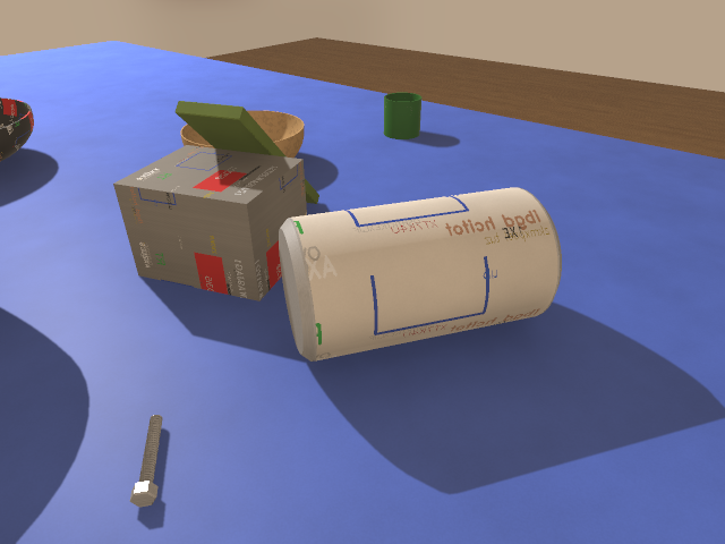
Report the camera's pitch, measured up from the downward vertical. 58 degrees.
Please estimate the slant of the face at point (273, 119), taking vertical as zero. 8 degrees.
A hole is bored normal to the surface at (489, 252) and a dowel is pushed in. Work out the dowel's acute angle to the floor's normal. 51 degrees.
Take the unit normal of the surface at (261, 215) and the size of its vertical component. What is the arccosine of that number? 90 degrees.
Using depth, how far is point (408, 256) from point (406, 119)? 32.6 cm.
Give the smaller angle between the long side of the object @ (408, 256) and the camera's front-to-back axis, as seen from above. 74 degrees.
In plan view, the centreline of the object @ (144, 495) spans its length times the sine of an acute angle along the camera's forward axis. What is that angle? 78 degrees.
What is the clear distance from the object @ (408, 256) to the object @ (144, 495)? 6.2 cm.
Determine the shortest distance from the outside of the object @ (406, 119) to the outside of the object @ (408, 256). 25.0 cm.
